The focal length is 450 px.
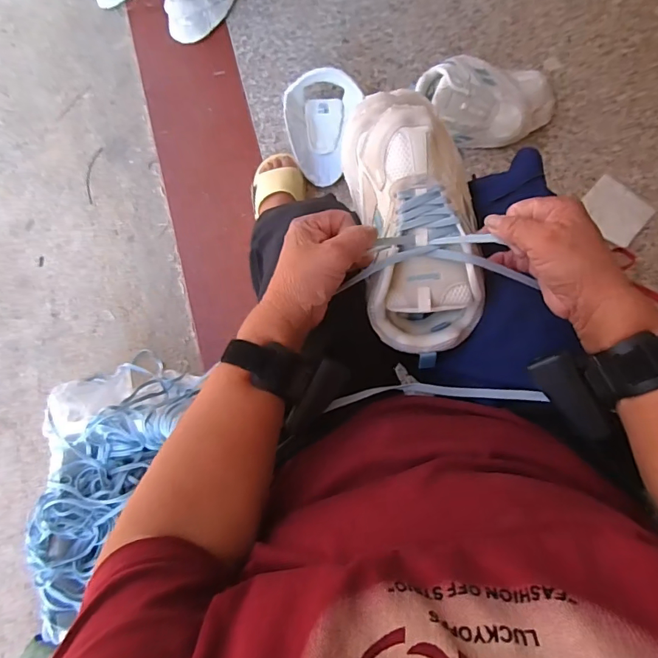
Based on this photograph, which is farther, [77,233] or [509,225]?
[77,233]

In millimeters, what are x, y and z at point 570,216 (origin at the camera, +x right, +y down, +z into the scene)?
(175, -82, 323)

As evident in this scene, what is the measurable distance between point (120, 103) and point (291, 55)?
39.0 centimetres

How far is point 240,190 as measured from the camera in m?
0.924

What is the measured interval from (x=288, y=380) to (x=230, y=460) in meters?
0.081

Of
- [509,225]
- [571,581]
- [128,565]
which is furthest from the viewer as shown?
[509,225]

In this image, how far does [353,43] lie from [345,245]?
813 mm

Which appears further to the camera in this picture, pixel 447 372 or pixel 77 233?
pixel 77 233

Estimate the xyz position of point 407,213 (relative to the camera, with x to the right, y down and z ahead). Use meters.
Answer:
(0.071, -0.104, 0.405)

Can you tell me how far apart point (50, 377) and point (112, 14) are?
2.788 feet

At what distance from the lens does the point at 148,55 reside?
0.966 m

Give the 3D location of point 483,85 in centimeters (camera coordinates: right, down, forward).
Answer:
(27.8, -43.8, 80.3)

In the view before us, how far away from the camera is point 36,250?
3.268 feet

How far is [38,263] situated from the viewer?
0.986 meters

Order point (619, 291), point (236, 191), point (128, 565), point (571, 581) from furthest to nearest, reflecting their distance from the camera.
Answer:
1. point (236, 191)
2. point (619, 291)
3. point (128, 565)
4. point (571, 581)

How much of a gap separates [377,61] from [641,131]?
54.1 centimetres

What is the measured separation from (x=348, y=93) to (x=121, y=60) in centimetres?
51.9

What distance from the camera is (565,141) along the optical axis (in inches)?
34.75

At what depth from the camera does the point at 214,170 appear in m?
0.938

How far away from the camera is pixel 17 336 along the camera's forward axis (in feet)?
3.207

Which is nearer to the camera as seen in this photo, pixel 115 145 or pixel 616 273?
pixel 616 273

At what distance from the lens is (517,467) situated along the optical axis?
308 mm

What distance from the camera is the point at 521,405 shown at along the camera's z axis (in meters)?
0.390
